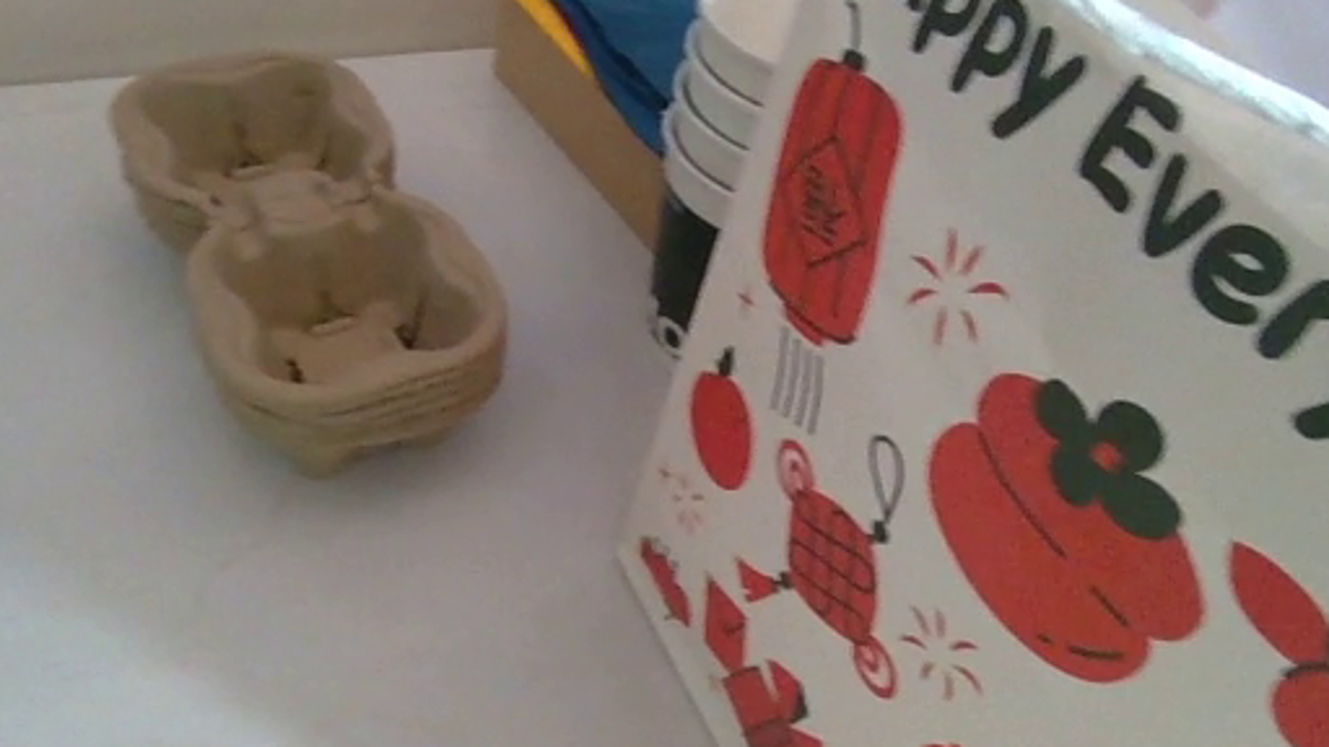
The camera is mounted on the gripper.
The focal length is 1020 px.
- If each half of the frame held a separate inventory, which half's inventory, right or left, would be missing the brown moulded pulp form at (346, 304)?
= right
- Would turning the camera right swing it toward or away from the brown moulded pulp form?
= away from
